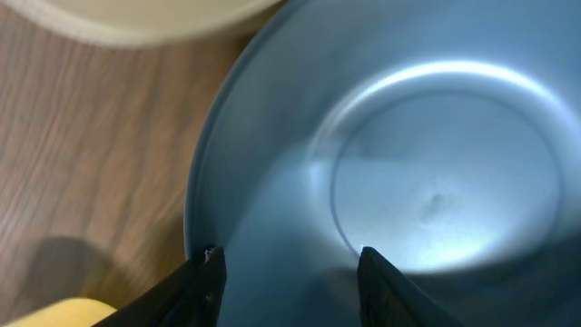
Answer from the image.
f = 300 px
> Give me the range from the camera to the spot at (97, 202).
That's 18.2 centimetres.
> Find the distance between the spot at (171, 252) and the camera.
It's 17.6 centimetres away.
> How far from the camera would you say the spot at (409, 242) is?
About 13.6 centimetres from the camera.
> delta depth the spot at (34, 180) vs the spot at (376, 154)?
by 6.0 centimetres
> Measure how far the spot at (409, 242) and the spot at (97, 202) are from each other.
I get 18.1 centimetres.
> please estimate depth for the spot at (408, 103)
The spot at (408, 103) sits about 12.3 centimetres away.
> Compute the depth of the spot at (125, 113) in camera coordinates.
Its depth is about 16.1 centimetres.
